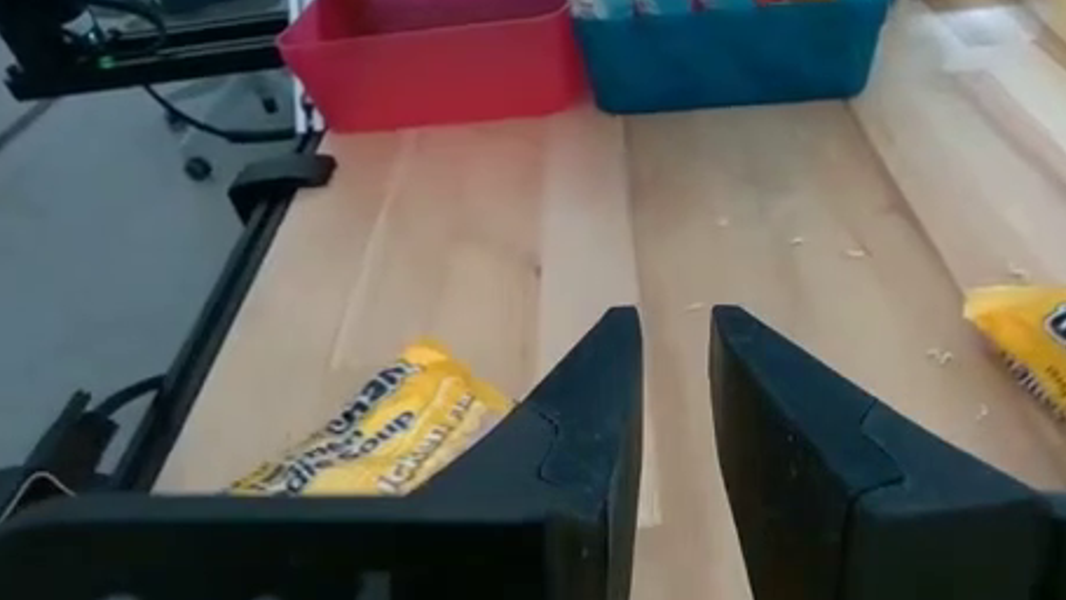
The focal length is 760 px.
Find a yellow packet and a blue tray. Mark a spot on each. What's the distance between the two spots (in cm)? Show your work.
Yellow packet: pixel (425, 408), depth ≈ 26.5 cm
Blue tray: pixel (774, 55), depth ≈ 45.0 cm
Difference in the image plane ≈ 22.7 cm
Depth difference = 45.0 − 26.5 = 18.5 cm
Straight-line distance = √(difference in the image plane² + depth difference²) = √(22.7² + 18.5²) = 29.3 cm
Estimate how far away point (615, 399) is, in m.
0.075
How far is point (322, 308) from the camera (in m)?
0.366
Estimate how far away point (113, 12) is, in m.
0.640
